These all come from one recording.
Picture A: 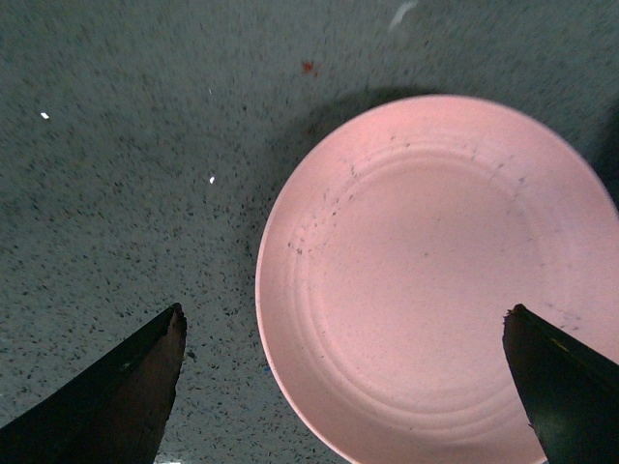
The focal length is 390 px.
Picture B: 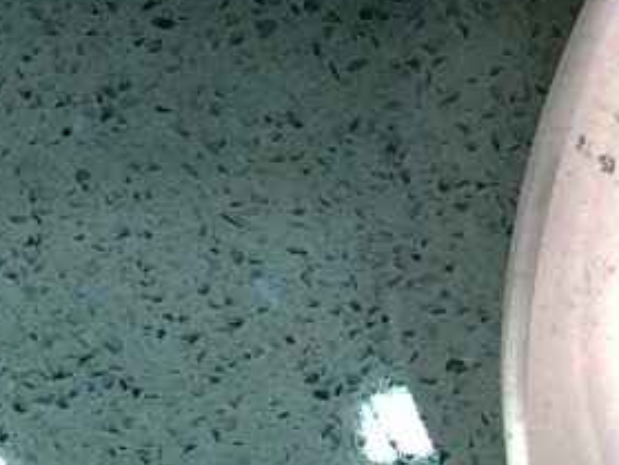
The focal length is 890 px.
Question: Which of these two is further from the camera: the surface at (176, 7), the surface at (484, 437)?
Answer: surface at (484, 437)

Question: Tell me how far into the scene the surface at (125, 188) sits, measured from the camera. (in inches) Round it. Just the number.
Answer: 5

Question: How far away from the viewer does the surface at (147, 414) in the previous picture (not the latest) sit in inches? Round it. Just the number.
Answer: 3

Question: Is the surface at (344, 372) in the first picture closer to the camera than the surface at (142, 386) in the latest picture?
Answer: No.

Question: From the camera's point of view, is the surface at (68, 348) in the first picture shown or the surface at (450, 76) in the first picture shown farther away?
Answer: surface at (450, 76) in the first picture shown

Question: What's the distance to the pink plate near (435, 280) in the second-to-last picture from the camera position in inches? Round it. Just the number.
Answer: 10

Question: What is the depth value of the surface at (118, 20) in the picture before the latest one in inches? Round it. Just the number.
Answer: 10

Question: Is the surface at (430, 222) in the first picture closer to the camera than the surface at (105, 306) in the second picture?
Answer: No.

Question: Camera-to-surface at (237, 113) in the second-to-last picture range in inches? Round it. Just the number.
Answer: 10

